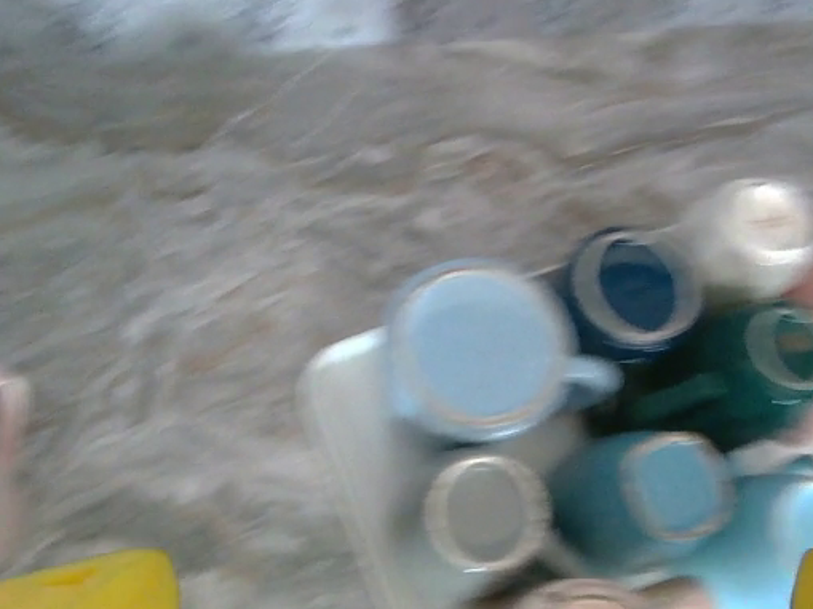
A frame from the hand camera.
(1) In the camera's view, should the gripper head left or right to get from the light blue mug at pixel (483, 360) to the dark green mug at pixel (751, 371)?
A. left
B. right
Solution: B
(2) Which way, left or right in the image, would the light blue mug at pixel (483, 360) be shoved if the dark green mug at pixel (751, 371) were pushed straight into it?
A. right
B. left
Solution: B
